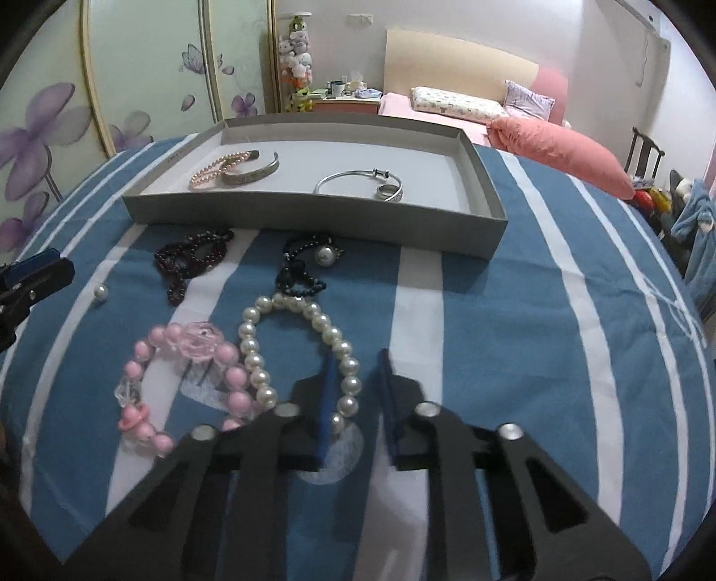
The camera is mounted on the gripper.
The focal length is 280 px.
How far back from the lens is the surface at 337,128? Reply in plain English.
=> Roughly 29.9 centimetres from the viewpoint.
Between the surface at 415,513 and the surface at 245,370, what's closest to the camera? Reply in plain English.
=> The surface at 415,513 is in front.
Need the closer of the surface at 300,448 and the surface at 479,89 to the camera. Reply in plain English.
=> Looks like the surface at 300,448.
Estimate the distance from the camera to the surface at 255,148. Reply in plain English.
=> I'd estimate 29.6 centimetres.
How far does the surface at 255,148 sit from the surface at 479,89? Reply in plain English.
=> About 206.1 centimetres.
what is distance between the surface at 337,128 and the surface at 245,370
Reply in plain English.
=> Roughly 30.2 centimetres in a straight line.
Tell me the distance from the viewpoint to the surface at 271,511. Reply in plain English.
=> It's 4.1 centimetres away.
